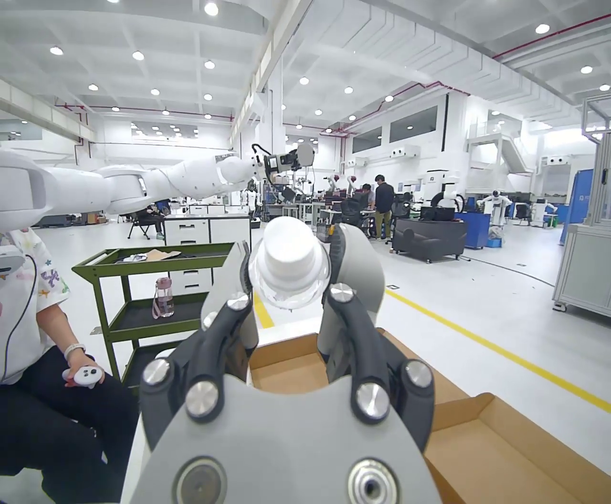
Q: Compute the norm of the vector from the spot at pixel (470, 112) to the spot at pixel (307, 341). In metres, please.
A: Approximately 6.13 m.
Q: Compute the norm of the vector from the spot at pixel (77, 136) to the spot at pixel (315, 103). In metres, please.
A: Approximately 6.24 m.
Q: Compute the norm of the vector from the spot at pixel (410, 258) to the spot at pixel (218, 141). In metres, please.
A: Approximately 5.77 m.
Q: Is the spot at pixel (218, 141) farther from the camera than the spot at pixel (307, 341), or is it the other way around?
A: The spot at pixel (218, 141).
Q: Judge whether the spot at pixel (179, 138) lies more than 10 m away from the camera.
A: No.
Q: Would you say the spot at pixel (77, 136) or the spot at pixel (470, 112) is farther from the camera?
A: The spot at pixel (77, 136).
